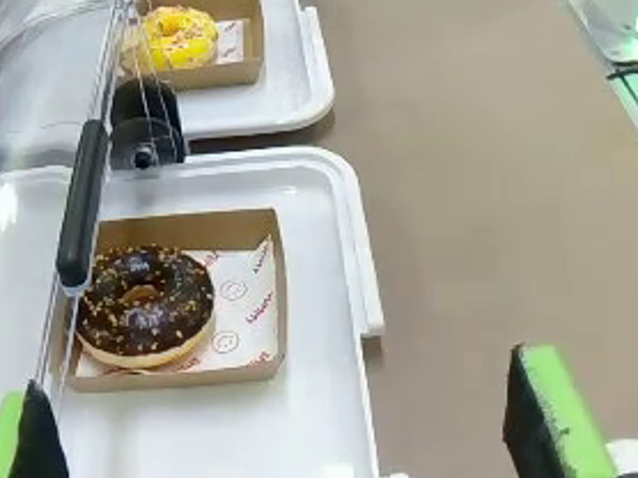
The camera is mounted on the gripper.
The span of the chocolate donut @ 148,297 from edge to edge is 82 millimetres.
